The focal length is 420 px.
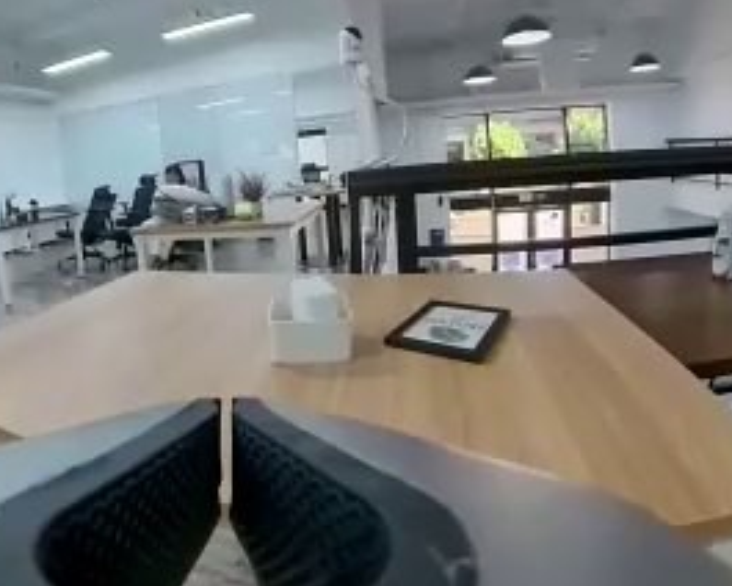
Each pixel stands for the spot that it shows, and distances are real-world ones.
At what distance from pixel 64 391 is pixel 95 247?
5158 millimetres

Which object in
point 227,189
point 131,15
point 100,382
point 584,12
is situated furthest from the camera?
point 584,12

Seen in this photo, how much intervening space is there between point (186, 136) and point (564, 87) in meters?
5.556

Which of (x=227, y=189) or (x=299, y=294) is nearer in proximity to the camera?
(x=299, y=294)

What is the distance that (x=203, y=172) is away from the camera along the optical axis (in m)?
4.627

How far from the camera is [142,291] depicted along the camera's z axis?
96.1 centimetres

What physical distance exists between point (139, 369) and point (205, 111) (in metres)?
5.643

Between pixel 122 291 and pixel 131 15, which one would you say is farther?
pixel 131 15

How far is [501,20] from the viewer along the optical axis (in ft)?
18.606

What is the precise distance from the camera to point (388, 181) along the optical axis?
114.9 centimetres

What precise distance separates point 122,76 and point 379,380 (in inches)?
257.52

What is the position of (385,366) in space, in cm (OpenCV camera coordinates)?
(2.9, 10.5, 62.9)

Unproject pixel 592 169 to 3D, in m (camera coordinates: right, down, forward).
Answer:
(0.626, -0.303, 1.107)

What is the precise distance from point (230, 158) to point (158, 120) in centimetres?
127.2

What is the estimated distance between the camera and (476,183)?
45.69 inches

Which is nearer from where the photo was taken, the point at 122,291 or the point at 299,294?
the point at 299,294

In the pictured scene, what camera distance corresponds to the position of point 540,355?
0.642m

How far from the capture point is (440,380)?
1.922ft

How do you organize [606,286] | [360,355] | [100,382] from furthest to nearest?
[606,286] → [360,355] → [100,382]

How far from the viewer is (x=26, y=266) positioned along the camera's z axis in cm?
426.8

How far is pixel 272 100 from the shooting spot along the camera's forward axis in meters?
5.275

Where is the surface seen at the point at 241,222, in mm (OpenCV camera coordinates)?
(-653, -369, 2147)

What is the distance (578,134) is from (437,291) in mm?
6249
